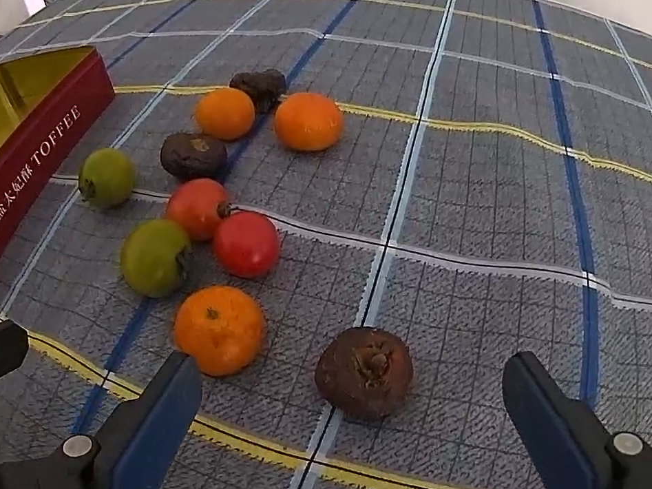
**Question:** Which side of the dark wrinkled fruit at 265,85 is the dark brown fruit at 364,371 not on, right or left?
**Answer:** left

**Question:** Which side of the dark brown fruit at 364,371 is the dark wrinkled fruit at 265,85 on, right or left?
**Answer:** left

**Question:** Were the photo printed and hung upside down on a wall, which of the dark wrinkled fruit at 265,85 or the dark brown fruit at 364,371 would be seen nearer the floor?
**Answer:** the dark wrinkled fruit

